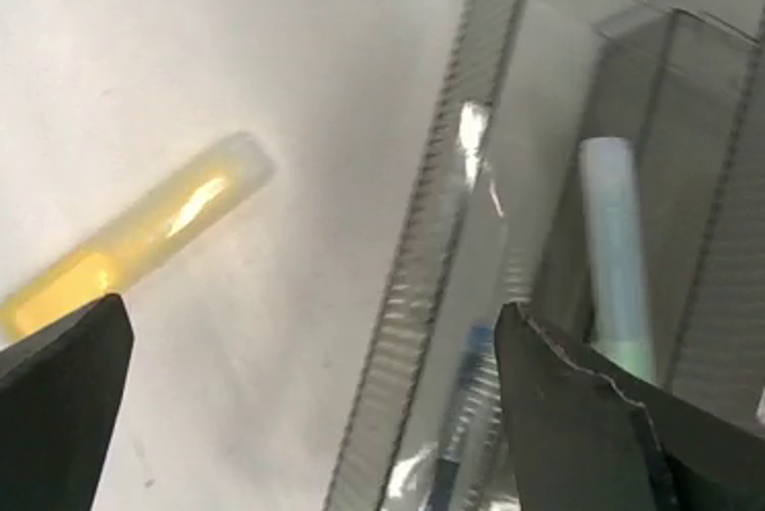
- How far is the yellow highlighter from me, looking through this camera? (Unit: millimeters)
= 319
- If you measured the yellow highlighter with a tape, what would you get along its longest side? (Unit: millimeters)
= 117
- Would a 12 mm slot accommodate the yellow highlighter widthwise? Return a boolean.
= False
